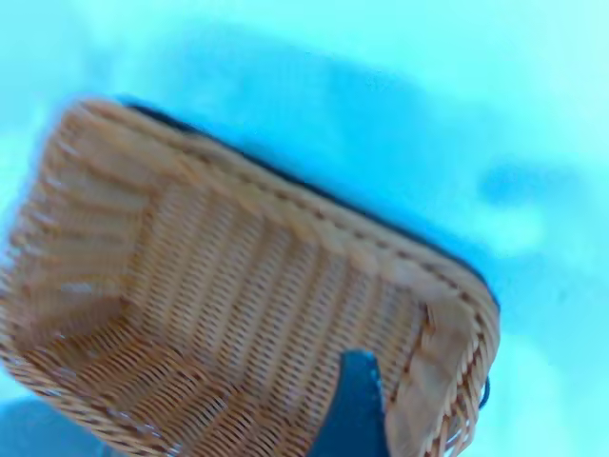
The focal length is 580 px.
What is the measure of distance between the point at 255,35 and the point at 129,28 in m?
0.109

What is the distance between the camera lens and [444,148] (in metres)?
0.388

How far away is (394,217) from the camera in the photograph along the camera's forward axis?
15.87 inches

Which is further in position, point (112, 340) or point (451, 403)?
point (112, 340)

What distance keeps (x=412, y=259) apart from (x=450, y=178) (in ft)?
0.292

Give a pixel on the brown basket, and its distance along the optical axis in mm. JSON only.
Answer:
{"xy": [219, 286], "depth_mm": 453}

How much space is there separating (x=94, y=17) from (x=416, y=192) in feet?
0.959

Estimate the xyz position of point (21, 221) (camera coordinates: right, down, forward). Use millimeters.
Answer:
(-188, -8, 396)

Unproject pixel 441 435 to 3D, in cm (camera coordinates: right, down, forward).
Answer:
(7.8, 11.2, 32.3)

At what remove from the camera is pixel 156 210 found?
0.464 metres

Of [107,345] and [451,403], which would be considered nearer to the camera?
[451,403]

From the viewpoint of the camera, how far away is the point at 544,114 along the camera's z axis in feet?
1.215

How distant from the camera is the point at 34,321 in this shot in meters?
0.422

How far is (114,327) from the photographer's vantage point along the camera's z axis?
46.5cm

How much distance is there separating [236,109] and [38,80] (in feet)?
0.615

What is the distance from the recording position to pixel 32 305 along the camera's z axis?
41.9cm

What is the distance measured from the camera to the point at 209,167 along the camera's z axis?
1.174ft
